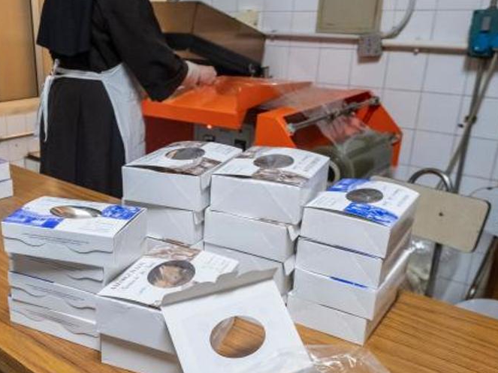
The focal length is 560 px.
| larger camera distance the white cardboard box at (211, 320) or the white apron at (118, 97) | The white apron. |
| the stack of white boxes at (351, 256) camera depth | 0.95 m. |
| more distant of the surface at (70, 347) / the surface at (188, 16) | The surface at (188, 16). |
| the surface at (258, 184) z distance from camera | 1.03 m. |
| the surface at (364, 232) distance from viewpoint | 0.94 m. |
